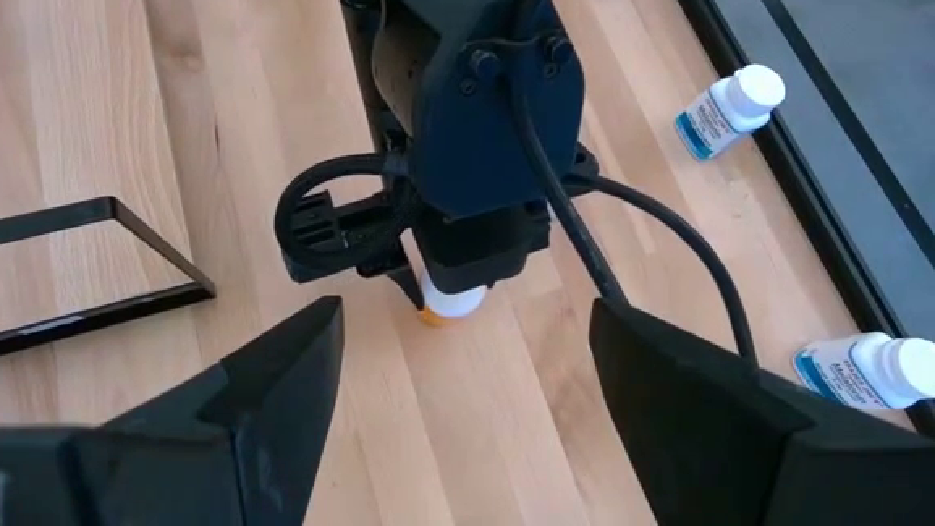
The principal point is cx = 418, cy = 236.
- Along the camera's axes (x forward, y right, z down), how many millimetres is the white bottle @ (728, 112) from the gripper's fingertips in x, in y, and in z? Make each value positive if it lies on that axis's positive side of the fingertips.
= (326, 251, -115)
